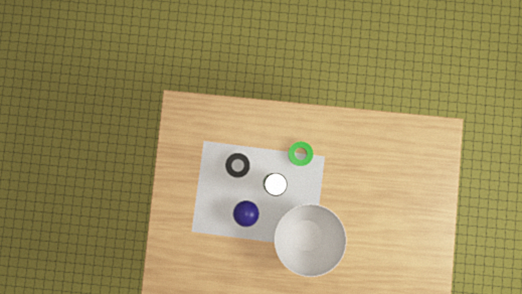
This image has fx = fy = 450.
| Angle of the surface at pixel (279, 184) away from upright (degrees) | 89° |
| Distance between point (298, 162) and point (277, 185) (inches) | 6 in |
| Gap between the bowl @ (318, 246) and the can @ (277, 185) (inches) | 2 in |
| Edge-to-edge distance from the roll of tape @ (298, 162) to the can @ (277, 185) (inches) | 2 in |
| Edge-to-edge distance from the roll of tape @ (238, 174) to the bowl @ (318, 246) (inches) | 6 in |
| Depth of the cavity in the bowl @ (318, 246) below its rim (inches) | 3 in |
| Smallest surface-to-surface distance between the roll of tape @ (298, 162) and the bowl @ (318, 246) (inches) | 4 in |
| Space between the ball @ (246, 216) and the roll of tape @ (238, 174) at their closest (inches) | 2 in |
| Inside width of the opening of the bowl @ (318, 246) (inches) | 7 in |
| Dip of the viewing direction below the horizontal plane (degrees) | 86° |
